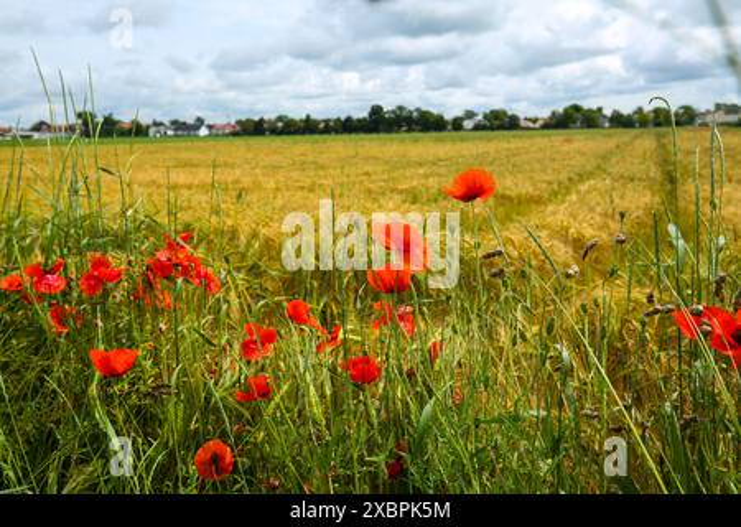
Q1. Depth of point x=466, y=183 from the viewer?
[A] 1.58 meters [B] 2.99 meters [C] 10.83 meters [D] 5.69 meters
A1. A

Q2. Depth of the green leaf at x=424, y=424 from the viewer?
[A] 1.48 meters [B] 0.93 meters
A2. A

Q3. Depth of the red poppy flower at x=404, y=244 from the viewer?
[A] 0.50 meters [B] 0.87 meters [C] 1.52 meters [D] 2.64 meters
A3. C

